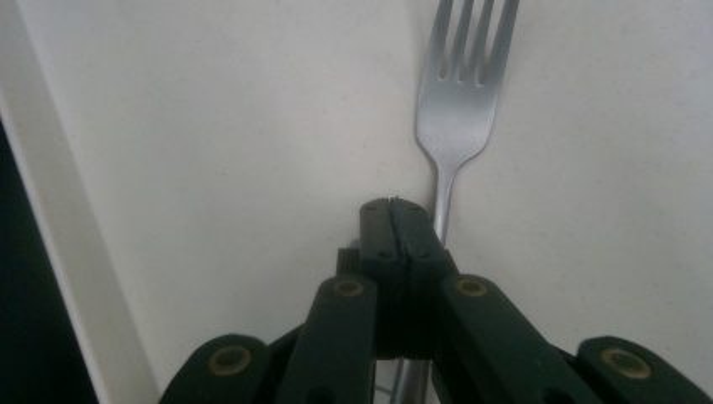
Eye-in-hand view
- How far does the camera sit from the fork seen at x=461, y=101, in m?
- About 0.115 m
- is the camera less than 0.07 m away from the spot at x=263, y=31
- No
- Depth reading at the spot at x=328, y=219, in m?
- About 0.116 m
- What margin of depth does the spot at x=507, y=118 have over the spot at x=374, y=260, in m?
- About 0.039 m
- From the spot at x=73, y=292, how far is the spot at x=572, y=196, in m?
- About 0.154 m
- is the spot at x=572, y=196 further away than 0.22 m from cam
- No
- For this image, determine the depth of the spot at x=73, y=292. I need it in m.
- About 0.111 m
